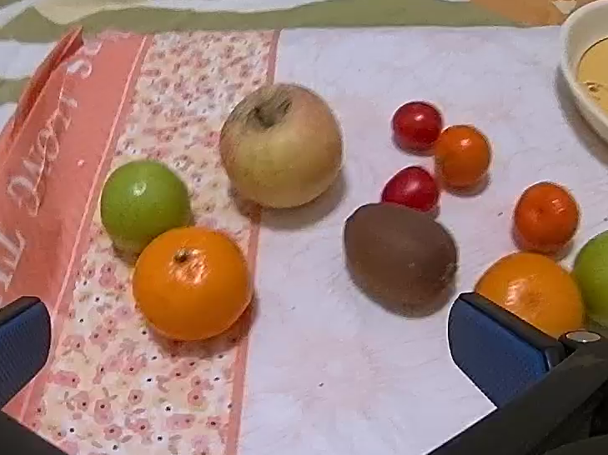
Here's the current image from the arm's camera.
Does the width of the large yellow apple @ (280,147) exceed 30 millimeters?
yes

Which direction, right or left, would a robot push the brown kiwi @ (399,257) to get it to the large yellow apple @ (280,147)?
left

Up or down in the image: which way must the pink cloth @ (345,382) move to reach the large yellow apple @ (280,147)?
up

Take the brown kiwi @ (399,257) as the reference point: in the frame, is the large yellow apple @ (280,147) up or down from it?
up

